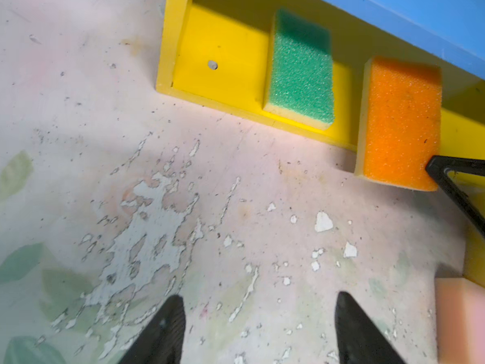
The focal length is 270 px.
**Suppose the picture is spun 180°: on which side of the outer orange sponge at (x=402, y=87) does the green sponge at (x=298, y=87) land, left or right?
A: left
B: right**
B

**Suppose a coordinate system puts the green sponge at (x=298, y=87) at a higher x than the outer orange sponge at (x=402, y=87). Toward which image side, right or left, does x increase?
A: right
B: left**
B

